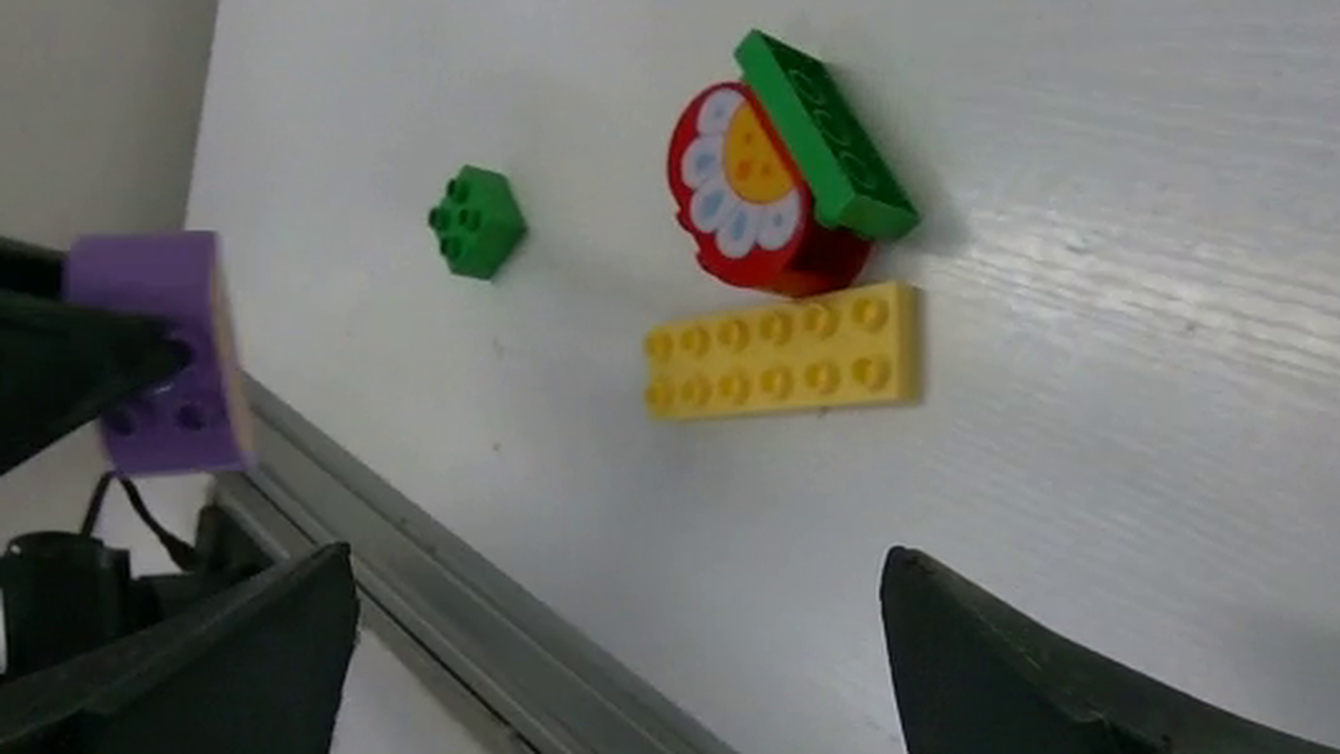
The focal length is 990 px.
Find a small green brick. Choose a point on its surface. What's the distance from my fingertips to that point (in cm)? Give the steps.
Where the fingertips would meet: pixel (614, 570), depth ~ 14.9 cm
Small green brick: pixel (479, 221), depth ~ 38.2 cm
Ahead = object depth - fingertip depth = 38.2 - 14.9 = 23.3 cm
Right of the fingertips ~ -6.2 cm
Down from the fingertips ~ -10.5 cm
Total distance = sqrt(ahead**2 + right**2 + down**2) = sqrt(23.3**2 + (-6.2)**2 + (-10.5)**2) = 26.3 cm
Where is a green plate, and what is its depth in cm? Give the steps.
Pixel: (825, 134)
Opposite edges: (752, 30), (883, 241)
Size in the image = sqrt((883 - 752)**2 + (241 - 30)**2) = 248 px
True size ~ 6.8 cm
Distance = focal length * true size / size in the image = 990 * 6.8 / 248 = 27.1 cm
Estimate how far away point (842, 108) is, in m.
0.277
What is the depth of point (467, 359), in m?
0.418
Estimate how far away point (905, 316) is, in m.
0.261
